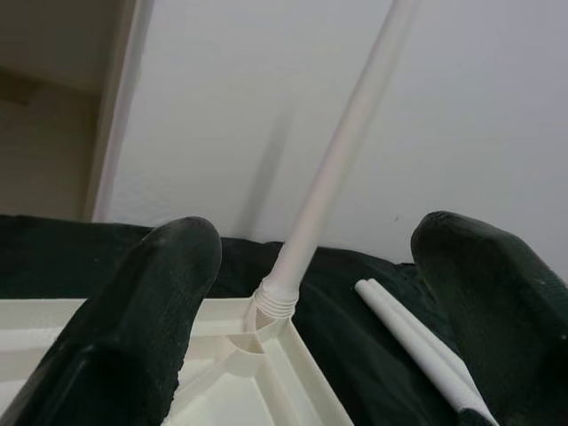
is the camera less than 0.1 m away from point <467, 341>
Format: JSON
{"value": true}
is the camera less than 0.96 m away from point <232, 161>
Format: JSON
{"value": true}
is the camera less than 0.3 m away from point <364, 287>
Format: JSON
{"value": false}
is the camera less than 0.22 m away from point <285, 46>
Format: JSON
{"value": false}
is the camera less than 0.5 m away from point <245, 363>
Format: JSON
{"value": true}
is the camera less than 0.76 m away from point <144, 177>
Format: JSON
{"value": true}
